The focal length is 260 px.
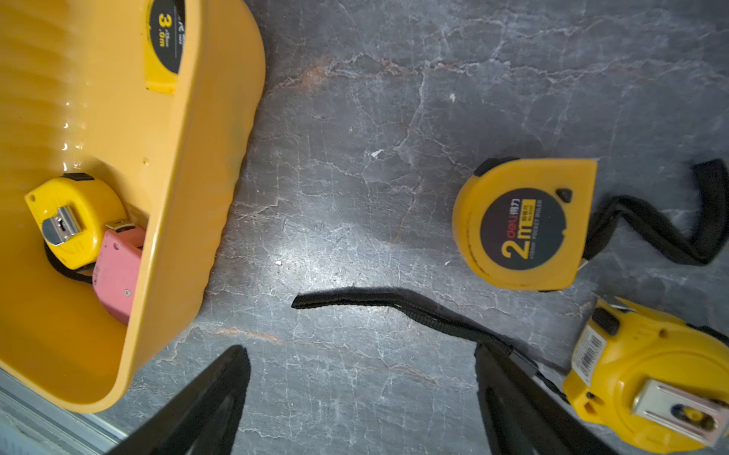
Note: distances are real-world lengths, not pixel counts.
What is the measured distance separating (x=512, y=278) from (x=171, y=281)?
6.77 inches

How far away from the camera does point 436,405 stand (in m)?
0.172

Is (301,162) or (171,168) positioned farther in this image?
(301,162)

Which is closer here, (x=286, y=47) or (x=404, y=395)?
(x=286, y=47)

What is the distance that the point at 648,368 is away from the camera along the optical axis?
0.114 meters

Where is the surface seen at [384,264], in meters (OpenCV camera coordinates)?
(0.015, 0.025, 0.160)

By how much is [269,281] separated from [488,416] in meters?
0.145

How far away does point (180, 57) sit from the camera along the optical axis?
0.132 meters

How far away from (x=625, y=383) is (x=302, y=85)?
0.215 meters

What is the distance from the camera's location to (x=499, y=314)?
0.151 meters

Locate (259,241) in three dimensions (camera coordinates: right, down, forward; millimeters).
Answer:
(-68, 13, 175)

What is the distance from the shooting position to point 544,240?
11.5cm

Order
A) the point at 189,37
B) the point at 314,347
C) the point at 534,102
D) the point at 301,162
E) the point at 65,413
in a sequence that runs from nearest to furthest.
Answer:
the point at 189,37, the point at 534,102, the point at 301,162, the point at 314,347, the point at 65,413

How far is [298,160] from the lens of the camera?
0.159 meters

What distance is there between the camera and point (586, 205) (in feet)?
0.360

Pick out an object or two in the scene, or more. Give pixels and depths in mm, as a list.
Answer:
- wide strap [395, 305]: 161 mm
- box [197, 197]: 127 mm

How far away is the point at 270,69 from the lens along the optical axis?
15.2 cm

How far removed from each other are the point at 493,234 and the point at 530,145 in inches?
2.04
